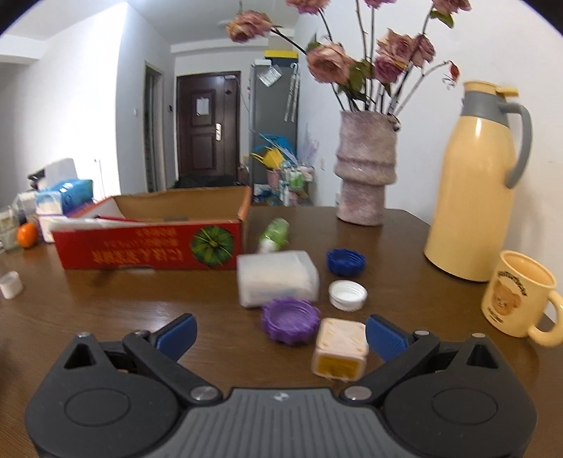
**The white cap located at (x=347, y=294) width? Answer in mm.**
approx. 42 millimetres

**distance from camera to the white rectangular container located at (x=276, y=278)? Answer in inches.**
approx. 10.6 inches

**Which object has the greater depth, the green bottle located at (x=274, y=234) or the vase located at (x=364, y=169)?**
the vase

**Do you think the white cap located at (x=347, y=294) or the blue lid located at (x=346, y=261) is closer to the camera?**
the white cap

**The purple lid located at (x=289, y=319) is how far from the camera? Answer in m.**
approx. 0.233 metres

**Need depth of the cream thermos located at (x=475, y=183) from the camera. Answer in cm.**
approx. 28.1 centimetres

